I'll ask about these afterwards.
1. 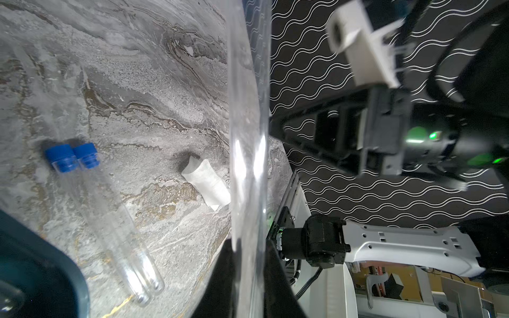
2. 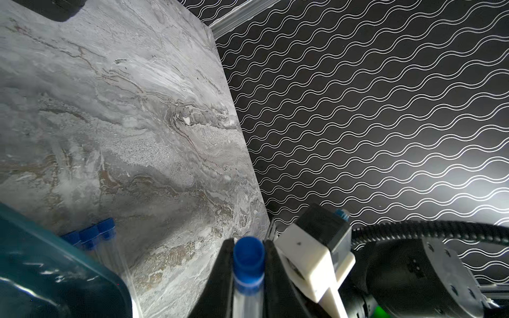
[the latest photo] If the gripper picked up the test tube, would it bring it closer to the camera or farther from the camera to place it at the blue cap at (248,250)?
closer
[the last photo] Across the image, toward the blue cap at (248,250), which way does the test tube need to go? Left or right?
right
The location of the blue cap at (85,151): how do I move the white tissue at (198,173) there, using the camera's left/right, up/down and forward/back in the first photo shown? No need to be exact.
left: 7 centimetres, up: 3 centimetres, back: 9 centimetres
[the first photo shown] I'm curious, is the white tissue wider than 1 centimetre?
yes
